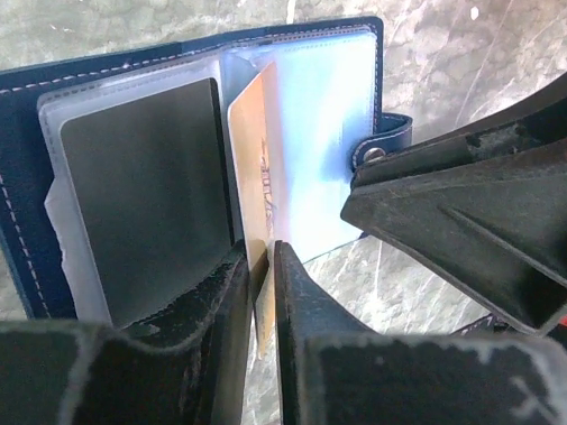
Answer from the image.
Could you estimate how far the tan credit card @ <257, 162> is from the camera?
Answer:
I'd say 5.6in.
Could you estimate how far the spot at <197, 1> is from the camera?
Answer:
I'd say 5.3in.
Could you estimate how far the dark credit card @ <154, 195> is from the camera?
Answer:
I'd say 5.4in.
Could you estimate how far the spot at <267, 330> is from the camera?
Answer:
I'd say 5.9in.
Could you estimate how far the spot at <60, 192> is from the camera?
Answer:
I'd say 4.8in.
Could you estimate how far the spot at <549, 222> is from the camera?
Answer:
I'd say 5.6in.
